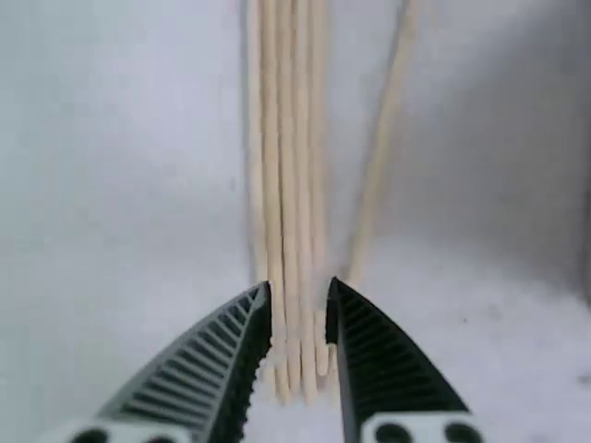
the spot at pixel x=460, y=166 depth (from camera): 14.6 cm
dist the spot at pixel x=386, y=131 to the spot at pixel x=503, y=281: 7.0 cm
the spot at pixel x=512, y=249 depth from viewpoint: 15.2 cm
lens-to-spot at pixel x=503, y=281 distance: 15.5 cm
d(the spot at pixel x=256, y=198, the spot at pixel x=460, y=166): 7.2 cm
